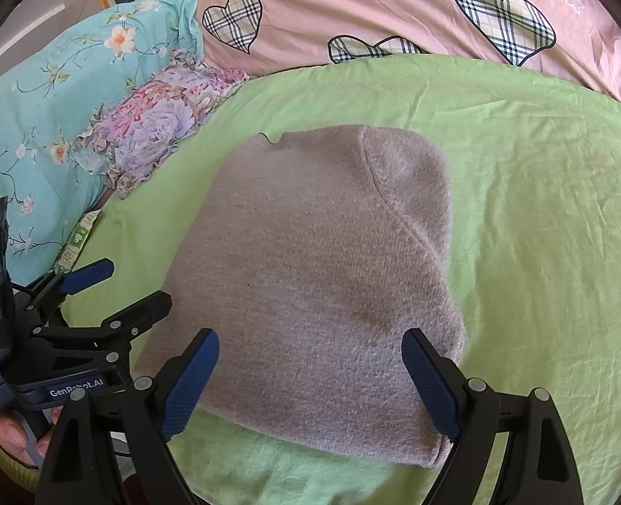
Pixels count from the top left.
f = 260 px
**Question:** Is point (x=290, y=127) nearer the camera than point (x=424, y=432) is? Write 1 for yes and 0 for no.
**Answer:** 0

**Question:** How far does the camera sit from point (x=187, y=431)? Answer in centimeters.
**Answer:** 15 centimeters

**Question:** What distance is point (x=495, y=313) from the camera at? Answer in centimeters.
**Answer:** 15 centimeters

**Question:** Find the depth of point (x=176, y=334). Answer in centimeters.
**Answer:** 16 centimeters

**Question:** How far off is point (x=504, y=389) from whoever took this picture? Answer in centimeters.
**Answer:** 11 centimeters

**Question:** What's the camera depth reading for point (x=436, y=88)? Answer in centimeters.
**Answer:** 31 centimeters

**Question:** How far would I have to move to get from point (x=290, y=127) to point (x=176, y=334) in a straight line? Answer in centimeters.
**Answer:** 33 centimeters

